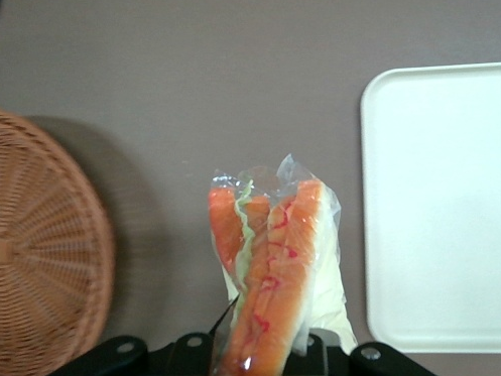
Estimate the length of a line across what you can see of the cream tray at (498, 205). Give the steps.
Real size ≈ 27.1 cm
Opposite edges: (489, 64), (489, 352)
Size in the image = 352 - 64 = 288 px
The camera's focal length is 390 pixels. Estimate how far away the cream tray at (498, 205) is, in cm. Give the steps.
Distance = focal length · real size / size in the image = 390 · 27.1 / 288 = 36.7 cm
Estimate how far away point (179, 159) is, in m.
0.396
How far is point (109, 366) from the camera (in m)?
0.102
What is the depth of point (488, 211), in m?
0.363
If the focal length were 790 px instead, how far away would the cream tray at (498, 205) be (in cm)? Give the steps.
Distance = focal length · real size / size in the image = 790 · 27.1 / 288 = 74.3 cm
